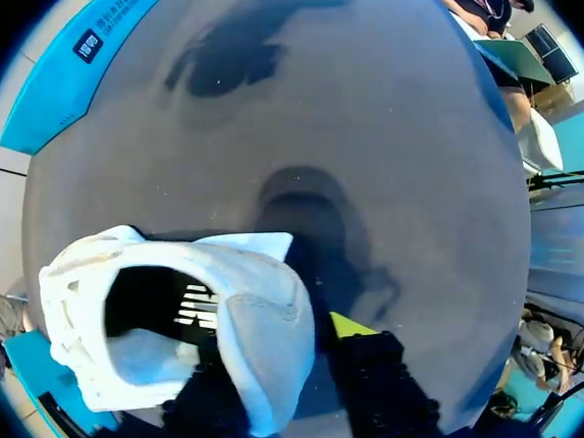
What's the distance from my viewpoint to the spot at pixel (x=328, y=105)? Give it in mm. A rough figure will do.
=> roughly 170 mm
distance the spot at pixel (x=357, y=279) and the spot at pixel (x=232, y=132)
Give it in mm. A rough figure will do.
=> roughly 158 mm
Any idea how far the spot at pixel (x=328, y=105) is from the spot at pixel (x=472, y=240)? Give it in mm. A rough figure will do.
=> roughly 189 mm
What's the camera's distance to the spot at pixel (x=232, y=132)? Give it in mm. A rough figure will do.
=> roughly 169 mm
Estimate the distance that separates the spot at pixel (x=344, y=278) and the spot at pixel (x=373, y=277). Give it in mm. A rough figure will do.
=> roughly 24 mm
